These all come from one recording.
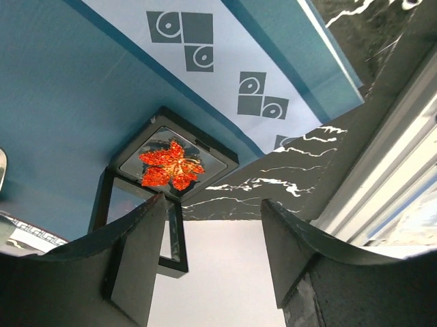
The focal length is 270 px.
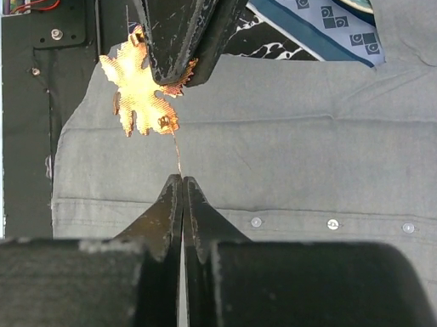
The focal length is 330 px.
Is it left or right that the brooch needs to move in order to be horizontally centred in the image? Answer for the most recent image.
Right.
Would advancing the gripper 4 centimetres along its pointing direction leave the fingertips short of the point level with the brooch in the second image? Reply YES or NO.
NO.
